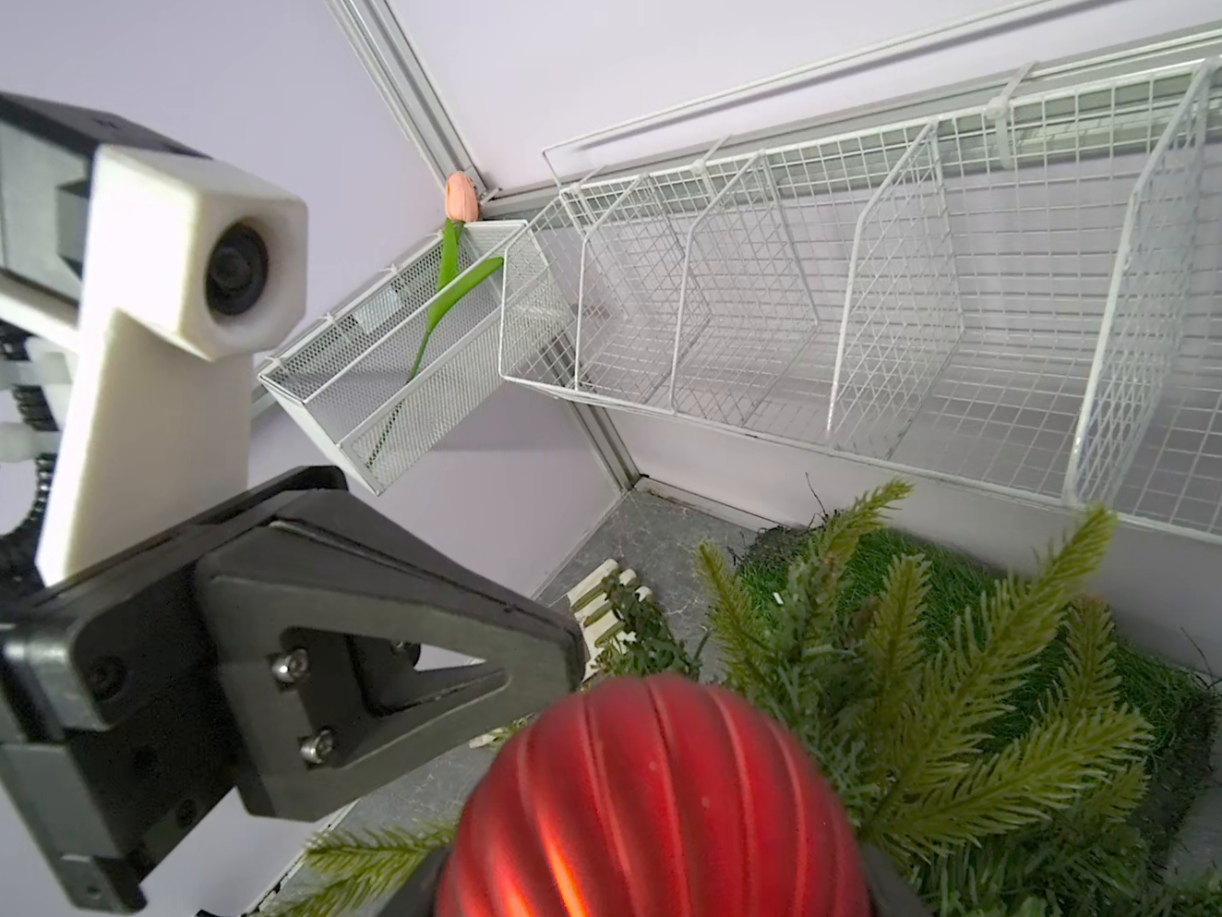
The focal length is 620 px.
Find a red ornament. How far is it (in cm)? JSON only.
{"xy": [652, 910], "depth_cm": 6.3}
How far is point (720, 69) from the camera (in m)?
0.386
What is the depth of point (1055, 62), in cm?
27.5
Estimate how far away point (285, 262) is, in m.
0.131
